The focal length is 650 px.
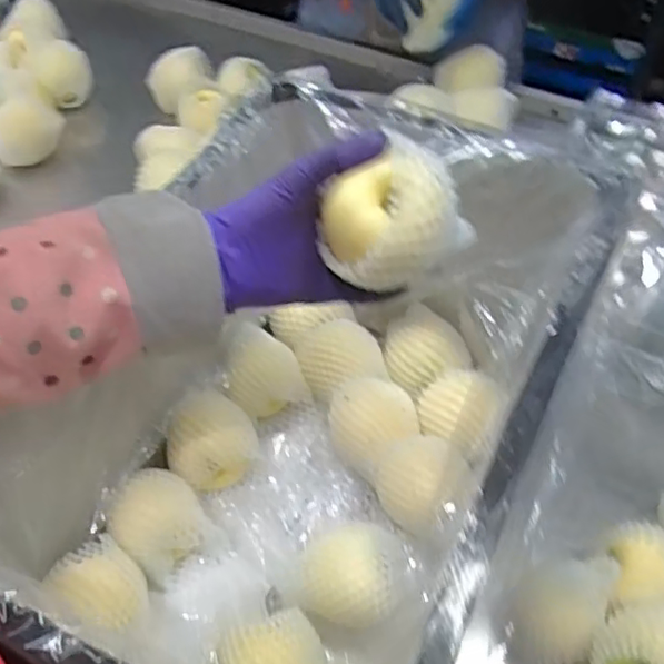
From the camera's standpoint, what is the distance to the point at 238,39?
1.26 m

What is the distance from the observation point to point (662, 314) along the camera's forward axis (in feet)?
2.33

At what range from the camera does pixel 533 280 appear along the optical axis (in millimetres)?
552

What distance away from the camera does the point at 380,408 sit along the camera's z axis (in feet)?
2.01

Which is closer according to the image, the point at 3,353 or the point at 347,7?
the point at 3,353

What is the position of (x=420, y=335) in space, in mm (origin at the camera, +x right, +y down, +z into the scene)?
(88, 9, 666)

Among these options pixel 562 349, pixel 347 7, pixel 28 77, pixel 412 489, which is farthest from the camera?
pixel 347 7

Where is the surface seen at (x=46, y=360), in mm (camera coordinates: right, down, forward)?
(-166, 19, 372)

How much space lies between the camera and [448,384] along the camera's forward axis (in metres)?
0.62

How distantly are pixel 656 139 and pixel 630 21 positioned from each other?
114.0 cm

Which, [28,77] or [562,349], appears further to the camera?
[28,77]

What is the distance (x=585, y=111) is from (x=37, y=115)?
2.619ft

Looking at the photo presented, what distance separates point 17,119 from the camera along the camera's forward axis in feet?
3.29

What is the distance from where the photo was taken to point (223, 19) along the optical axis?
126.0 centimetres

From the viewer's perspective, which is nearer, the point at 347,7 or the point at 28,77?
the point at 28,77

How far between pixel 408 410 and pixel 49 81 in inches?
31.62

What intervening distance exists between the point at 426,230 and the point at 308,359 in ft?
0.95

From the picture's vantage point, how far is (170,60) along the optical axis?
1.05m

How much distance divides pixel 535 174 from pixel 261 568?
408 millimetres

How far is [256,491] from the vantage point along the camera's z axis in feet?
2.00

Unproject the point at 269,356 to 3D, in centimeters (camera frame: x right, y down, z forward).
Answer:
(-6.4, 2.9, 65.8)

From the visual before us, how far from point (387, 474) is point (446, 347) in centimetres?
14.5

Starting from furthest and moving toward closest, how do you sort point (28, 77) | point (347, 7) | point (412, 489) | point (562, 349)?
point (347, 7) > point (28, 77) > point (412, 489) > point (562, 349)
